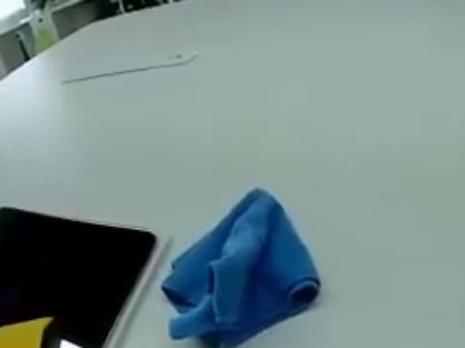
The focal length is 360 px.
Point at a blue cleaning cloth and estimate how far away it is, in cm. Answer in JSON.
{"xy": [242, 271], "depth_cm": 17.7}
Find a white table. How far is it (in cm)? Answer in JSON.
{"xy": [436, 179], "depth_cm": 24.5}
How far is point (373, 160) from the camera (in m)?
0.277
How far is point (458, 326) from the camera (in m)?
0.155
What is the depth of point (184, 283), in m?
0.196
